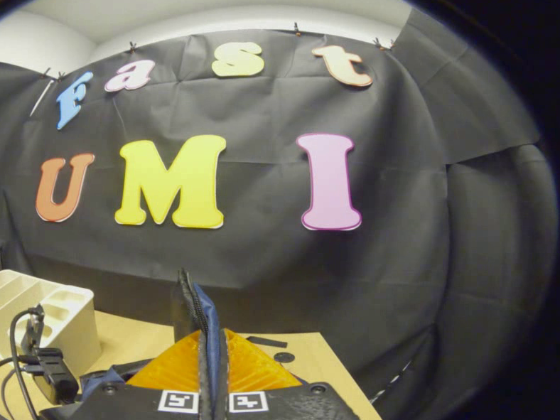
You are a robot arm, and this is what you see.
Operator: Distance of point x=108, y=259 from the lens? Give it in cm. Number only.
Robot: 54.7
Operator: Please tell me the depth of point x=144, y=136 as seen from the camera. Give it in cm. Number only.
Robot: 63.1
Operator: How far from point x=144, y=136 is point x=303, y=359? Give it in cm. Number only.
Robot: 88.6
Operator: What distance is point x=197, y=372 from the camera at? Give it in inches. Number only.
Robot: 2.8
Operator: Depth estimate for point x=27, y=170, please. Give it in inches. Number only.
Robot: 22.1
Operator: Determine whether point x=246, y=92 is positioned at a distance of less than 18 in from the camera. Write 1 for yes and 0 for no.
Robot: 0
